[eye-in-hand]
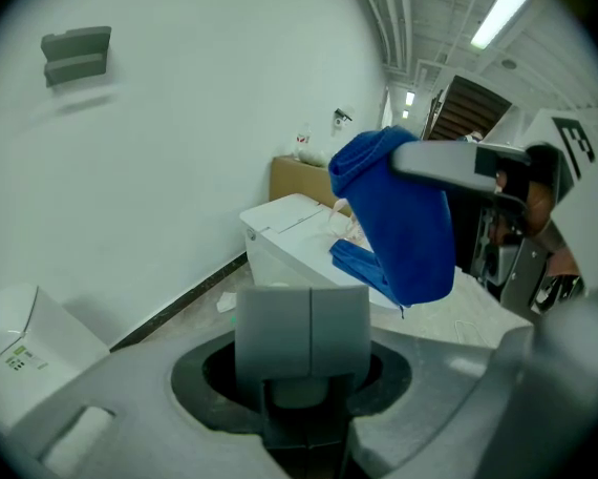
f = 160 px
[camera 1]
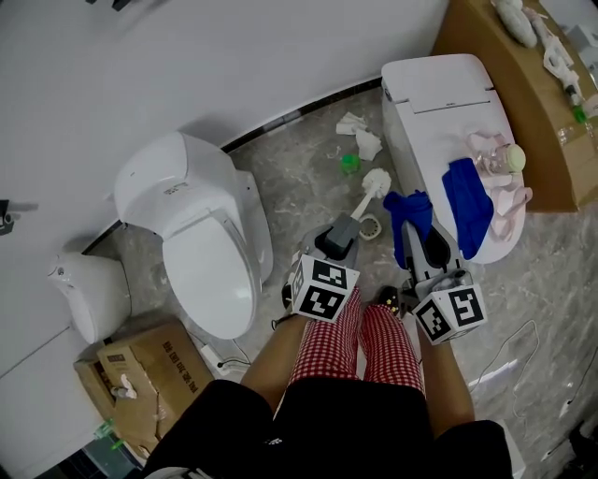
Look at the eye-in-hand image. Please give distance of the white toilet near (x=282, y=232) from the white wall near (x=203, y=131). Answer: about 49 cm
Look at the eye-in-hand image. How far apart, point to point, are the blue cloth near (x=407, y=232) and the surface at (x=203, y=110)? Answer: about 70 cm
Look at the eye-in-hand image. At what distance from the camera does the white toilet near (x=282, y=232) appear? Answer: about 54 cm
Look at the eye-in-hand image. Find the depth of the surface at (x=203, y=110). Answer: about 42 cm
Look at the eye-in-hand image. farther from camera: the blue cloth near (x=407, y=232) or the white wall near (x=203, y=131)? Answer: the white wall
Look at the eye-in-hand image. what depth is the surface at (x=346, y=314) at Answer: about 7 cm
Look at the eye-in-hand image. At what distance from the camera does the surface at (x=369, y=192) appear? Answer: about 12 cm
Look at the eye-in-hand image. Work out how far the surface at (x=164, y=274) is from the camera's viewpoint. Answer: about 56 cm
